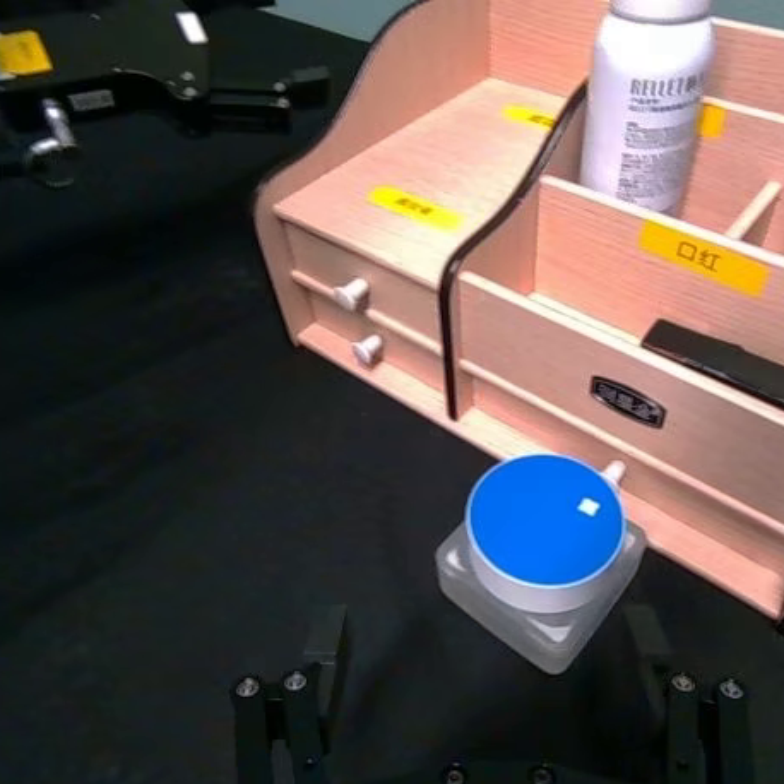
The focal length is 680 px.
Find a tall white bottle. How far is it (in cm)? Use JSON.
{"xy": [646, 103], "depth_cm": 24.5}
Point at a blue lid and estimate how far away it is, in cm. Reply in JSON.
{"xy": [541, 557], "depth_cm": 22.0}
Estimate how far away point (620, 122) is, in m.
0.254
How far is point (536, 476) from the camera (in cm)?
24.1
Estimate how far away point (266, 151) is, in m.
0.526
